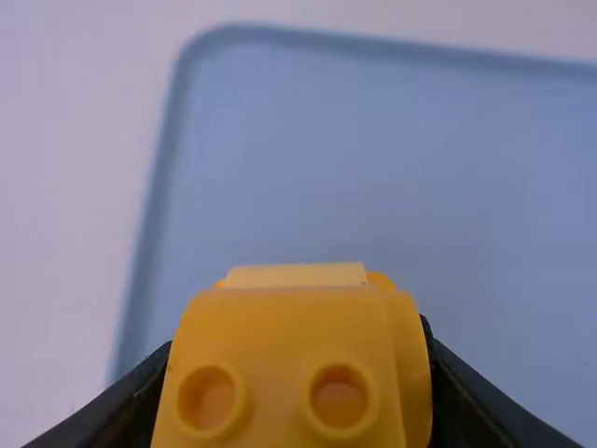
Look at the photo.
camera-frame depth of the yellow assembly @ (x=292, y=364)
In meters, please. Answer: Roughly 0.065 meters
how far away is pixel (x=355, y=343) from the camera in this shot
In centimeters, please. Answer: Roughly 6.8 centimeters
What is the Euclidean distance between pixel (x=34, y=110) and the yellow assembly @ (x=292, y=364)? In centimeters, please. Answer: Roughly 19.3 centimeters
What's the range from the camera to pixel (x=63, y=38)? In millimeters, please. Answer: Roughly 199 millimeters
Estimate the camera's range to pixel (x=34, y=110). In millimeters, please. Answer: Roughly 180 millimeters
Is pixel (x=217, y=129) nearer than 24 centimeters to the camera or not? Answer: Yes
